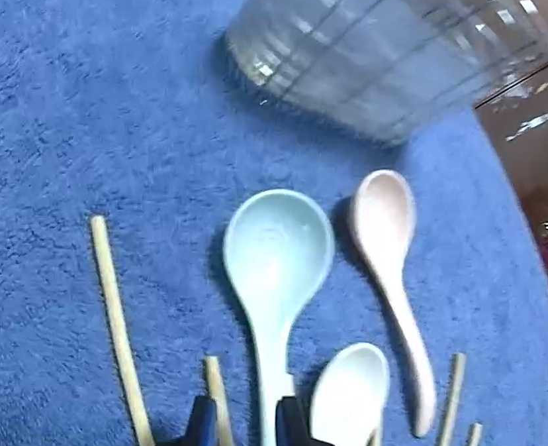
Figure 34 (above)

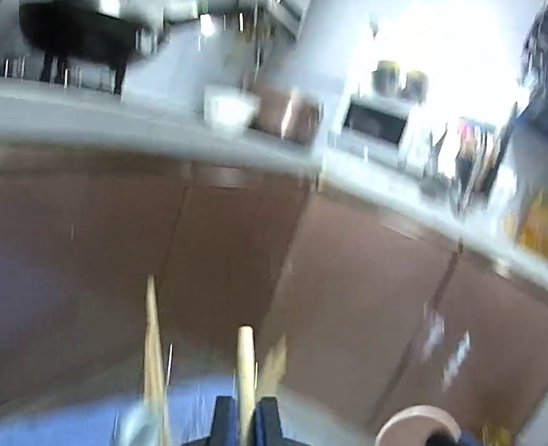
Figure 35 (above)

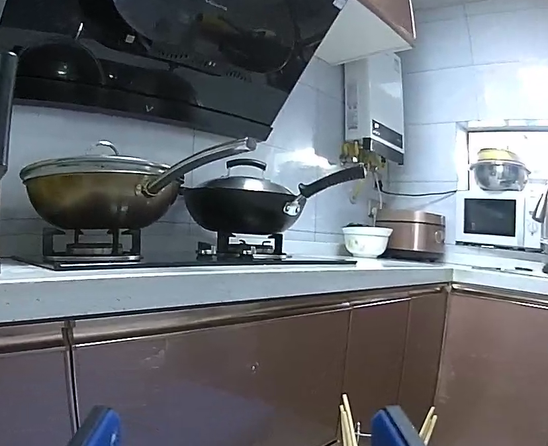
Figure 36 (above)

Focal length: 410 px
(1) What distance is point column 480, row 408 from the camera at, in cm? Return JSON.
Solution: {"result_cm": 111.1}
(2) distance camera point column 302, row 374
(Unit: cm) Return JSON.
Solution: {"result_cm": 71.1}
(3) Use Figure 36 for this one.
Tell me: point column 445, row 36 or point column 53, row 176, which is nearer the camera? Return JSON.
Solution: {"result": "point column 53, row 176"}
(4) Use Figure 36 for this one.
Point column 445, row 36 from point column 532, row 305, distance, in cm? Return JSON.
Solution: {"result_cm": 147.6}
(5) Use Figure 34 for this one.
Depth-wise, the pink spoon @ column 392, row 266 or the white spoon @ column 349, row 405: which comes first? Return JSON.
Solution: {"result": "white spoon"}
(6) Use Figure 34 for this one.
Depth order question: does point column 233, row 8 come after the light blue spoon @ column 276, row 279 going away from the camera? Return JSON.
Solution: {"result": true}
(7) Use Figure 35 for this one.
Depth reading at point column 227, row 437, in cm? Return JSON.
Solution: {"result_cm": 9.4}
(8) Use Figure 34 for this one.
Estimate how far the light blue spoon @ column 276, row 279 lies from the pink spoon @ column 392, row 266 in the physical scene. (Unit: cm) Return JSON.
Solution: {"result_cm": 7.6}
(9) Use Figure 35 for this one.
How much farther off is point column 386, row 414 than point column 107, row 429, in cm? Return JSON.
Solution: {"result_cm": 72.1}
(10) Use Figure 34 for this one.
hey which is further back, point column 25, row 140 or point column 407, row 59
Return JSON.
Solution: {"result": "point column 407, row 59"}
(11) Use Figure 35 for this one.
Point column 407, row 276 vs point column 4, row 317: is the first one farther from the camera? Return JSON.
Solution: {"result": true}
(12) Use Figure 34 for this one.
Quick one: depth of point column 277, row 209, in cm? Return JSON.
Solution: {"result_cm": 17.7}
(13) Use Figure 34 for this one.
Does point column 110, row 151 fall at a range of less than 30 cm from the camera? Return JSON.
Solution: {"result": true}
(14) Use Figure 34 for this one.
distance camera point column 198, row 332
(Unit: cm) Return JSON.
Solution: {"result_cm": 15.7}
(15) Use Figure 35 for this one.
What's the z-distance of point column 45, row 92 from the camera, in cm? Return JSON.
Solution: {"result_cm": 33.3}
